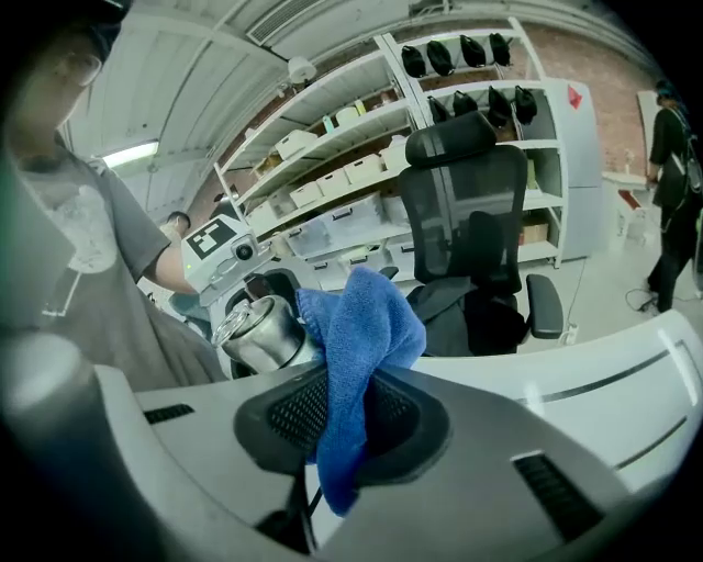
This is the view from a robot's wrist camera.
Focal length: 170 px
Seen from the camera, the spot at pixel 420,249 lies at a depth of 75.8 cm.
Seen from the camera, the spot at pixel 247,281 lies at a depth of 16.3 cm.
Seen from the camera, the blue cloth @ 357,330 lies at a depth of 8.4 cm.
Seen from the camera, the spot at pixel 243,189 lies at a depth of 213.0 cm.
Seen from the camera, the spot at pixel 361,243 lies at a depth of 138.2 cm.
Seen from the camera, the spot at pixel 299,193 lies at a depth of 127.9 cm.
